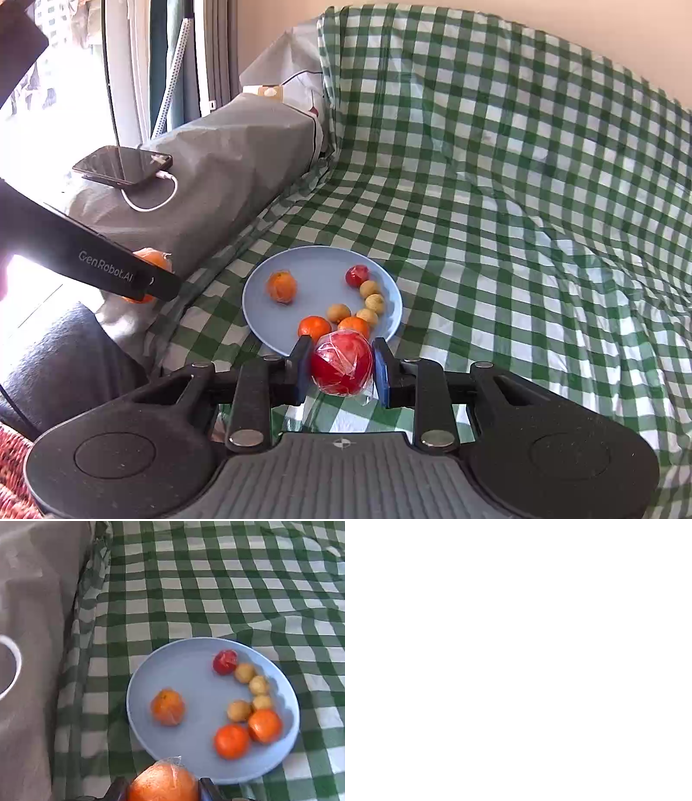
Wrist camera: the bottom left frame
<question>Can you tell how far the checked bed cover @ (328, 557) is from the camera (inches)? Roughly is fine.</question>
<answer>23 inches</answer>
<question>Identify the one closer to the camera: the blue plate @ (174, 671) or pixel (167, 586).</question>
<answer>The blue plate @ (174, 671)</answer>
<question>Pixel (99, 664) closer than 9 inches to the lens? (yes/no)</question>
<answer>No</answer>
